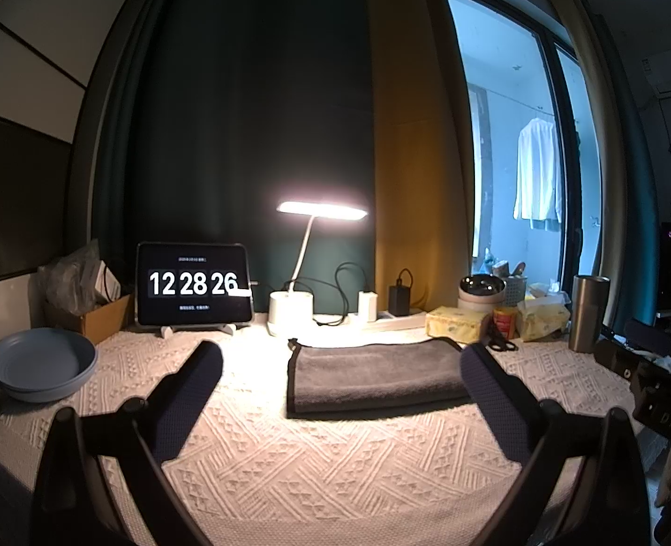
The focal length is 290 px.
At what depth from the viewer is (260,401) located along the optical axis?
0.325 metres

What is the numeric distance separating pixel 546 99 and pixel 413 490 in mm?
3043

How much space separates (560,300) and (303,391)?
1.932ft

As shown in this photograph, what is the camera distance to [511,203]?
206.3 cm

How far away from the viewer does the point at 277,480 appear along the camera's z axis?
200mm

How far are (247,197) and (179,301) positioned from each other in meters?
0.271

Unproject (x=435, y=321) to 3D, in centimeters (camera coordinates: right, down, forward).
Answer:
(20.6, 10.1, 56.4)

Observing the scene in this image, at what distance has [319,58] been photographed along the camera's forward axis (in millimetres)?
553

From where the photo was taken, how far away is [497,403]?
0.246 feet

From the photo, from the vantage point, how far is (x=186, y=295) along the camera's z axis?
1.714 ft

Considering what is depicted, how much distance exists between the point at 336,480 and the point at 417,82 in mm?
781

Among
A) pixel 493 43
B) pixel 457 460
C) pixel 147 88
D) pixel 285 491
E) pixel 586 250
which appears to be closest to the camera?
pixel 285 491

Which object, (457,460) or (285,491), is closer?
(285,491)

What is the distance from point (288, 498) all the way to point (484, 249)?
2.584 meters

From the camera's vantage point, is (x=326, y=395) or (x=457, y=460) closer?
(x=457, y=460)

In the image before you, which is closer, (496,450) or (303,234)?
(496,450)

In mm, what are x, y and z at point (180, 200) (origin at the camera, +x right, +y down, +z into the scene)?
(-352, -161, 570)

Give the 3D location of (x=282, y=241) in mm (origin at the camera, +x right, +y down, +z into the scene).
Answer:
(-120, -71, 636)

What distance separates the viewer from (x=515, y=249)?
2.210 meters

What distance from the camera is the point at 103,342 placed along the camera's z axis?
382mm

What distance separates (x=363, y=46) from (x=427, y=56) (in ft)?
0.549

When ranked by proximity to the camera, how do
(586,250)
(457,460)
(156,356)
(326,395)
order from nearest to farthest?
1. (457,460)
2. (326,395)
3. (156,356)
4. (586,250)

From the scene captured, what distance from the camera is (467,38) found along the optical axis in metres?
1.847
